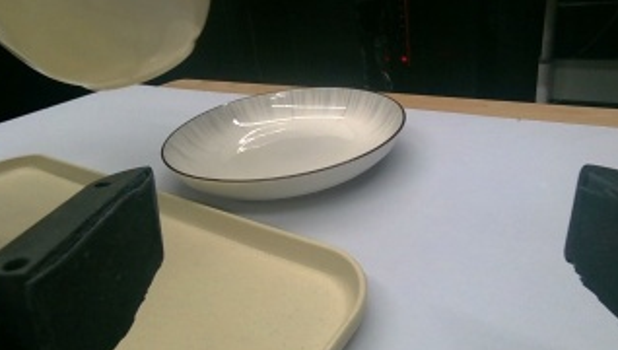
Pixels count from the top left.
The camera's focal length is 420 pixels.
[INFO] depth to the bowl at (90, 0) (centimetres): 18.0
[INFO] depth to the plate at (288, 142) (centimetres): 35.4
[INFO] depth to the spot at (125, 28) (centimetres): 19.4
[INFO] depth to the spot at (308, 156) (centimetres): 32.6
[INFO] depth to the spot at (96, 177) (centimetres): 32.8
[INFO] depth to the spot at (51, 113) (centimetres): 55.9
